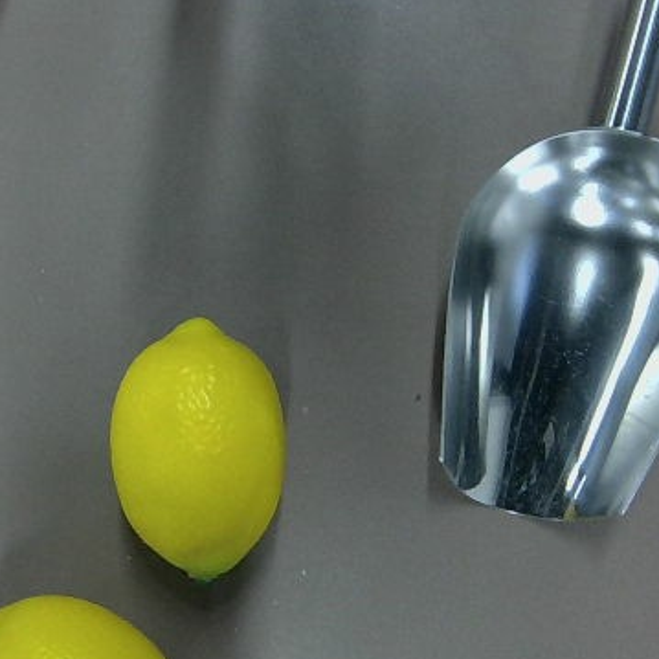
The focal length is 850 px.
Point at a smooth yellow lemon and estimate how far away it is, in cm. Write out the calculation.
Position in the image: (199, 441)
Edges: (139, 532), (259, 358)
Size in the image = √((259 - 139)² + (532 - 358)²) = 211 px
Real size ≈ 7.5 cm
Depth = focal length × real size / size in the image = 850 × 7.5 / 211 = 30.2 cm
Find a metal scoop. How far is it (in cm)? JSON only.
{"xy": [595, 261], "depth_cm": 31.7}
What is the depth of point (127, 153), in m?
0.371
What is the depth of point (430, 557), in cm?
33.5
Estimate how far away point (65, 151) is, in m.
0.373
